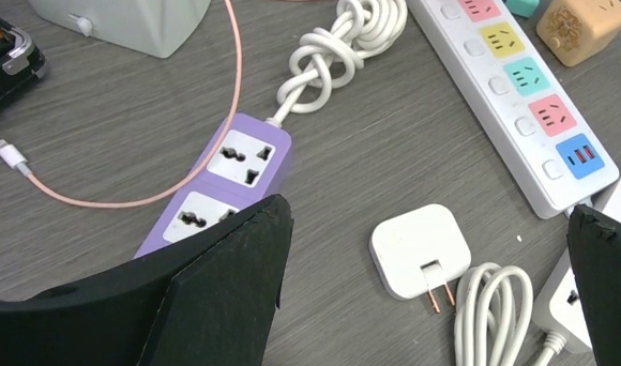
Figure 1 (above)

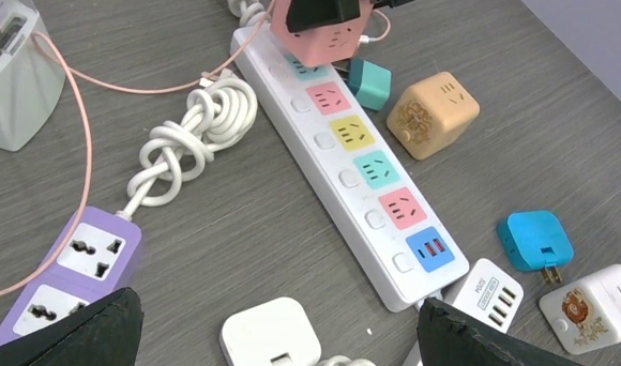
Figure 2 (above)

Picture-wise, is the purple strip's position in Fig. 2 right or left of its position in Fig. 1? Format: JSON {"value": "left"}
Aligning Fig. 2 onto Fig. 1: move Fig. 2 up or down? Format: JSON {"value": "up"}
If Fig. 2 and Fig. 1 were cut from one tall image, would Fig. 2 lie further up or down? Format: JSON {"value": "up"}
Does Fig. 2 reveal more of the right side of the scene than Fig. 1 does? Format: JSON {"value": "yes"}
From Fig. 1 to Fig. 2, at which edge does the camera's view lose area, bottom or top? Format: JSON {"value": "bottom"}
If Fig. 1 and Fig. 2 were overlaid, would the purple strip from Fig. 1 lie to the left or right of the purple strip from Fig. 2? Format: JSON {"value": "right"}
